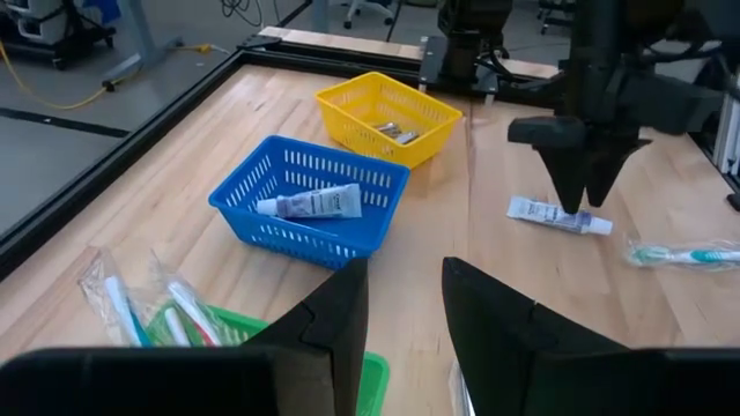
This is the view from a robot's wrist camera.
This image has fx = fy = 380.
Which of the gripper's sides, right or left, faces away from the tube from the wrist camera's view?
Left.

Does the part of the green bin at (174, 312) lie within pixel columns width / 2 to width?
No.

From the camera's view, is it false that the tube is to the left of the gripper?
Yes.

